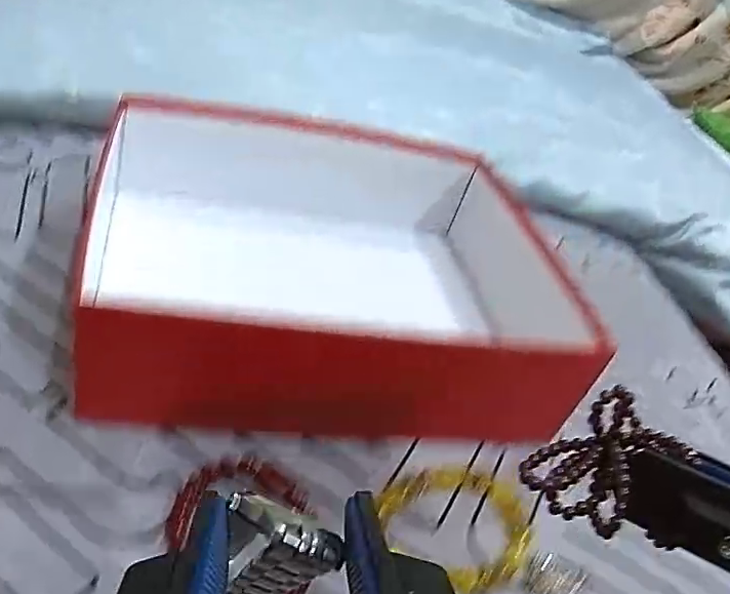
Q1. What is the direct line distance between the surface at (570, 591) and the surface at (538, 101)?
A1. 60.9 cm.

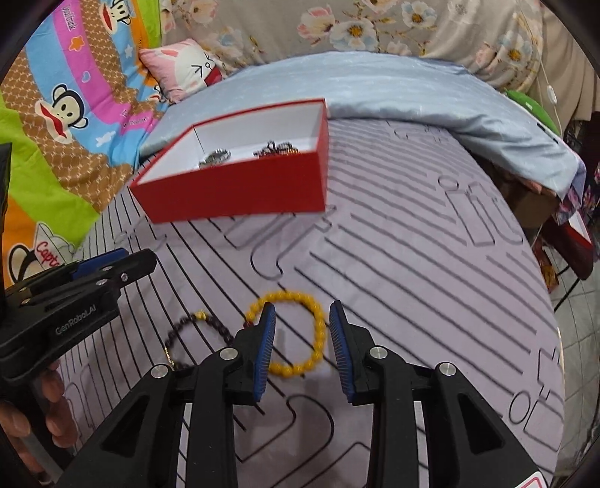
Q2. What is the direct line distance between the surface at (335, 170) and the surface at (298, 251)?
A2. 12.3 cm.

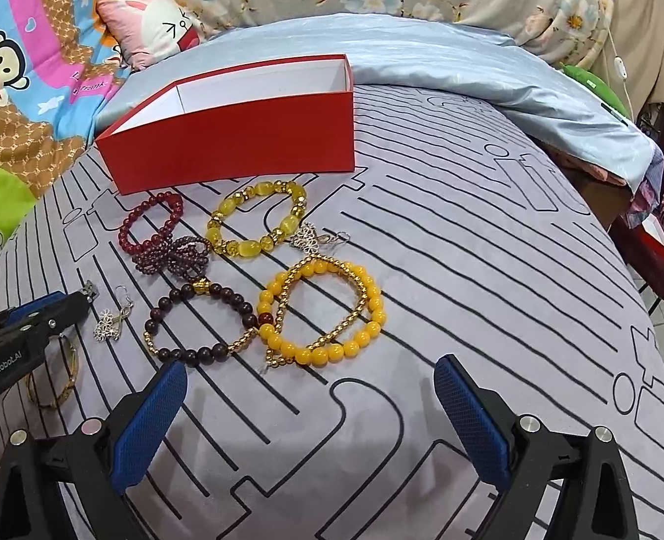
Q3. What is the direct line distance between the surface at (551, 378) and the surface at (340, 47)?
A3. 62.1 cm.

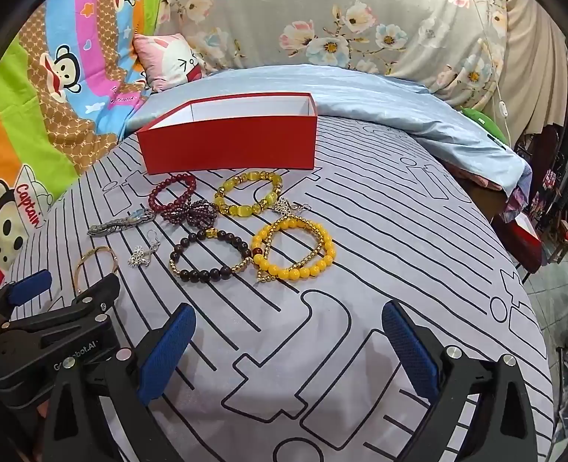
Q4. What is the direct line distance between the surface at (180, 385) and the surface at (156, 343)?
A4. 5.3 cm.

